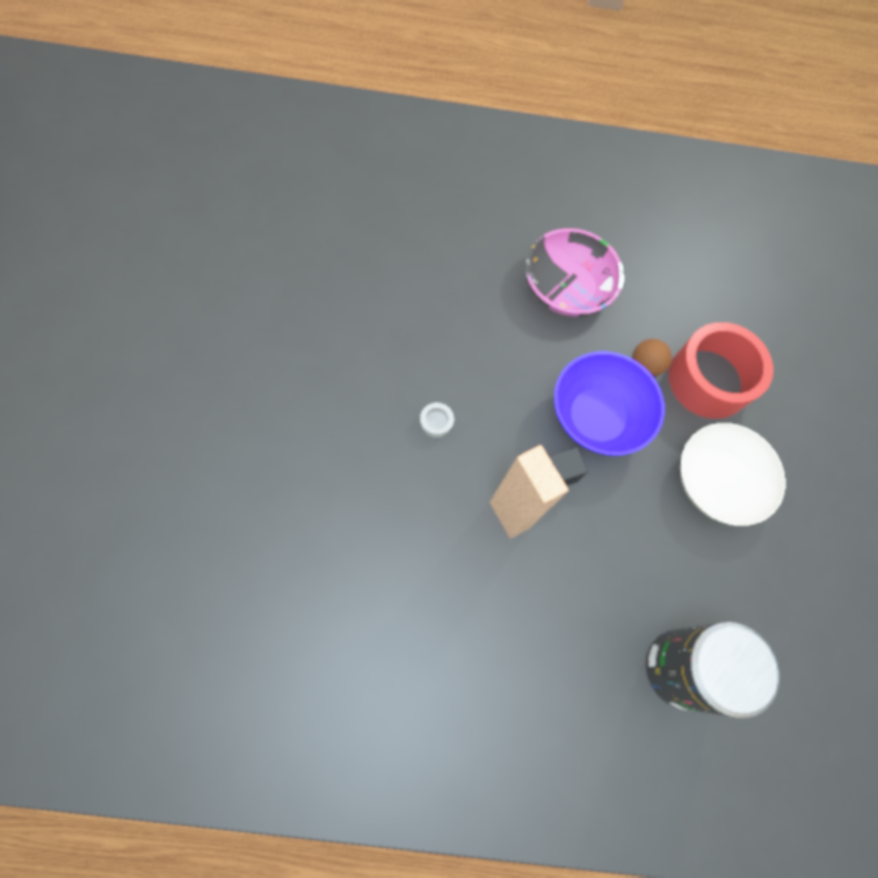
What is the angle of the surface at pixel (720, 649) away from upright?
90°

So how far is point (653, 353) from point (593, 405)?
3.3 inches

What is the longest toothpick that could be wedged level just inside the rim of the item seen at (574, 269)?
4.2 inches

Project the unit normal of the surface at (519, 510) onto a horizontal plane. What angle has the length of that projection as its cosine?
0°

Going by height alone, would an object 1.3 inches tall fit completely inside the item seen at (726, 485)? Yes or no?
No

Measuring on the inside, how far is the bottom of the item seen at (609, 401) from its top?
1.5 inches

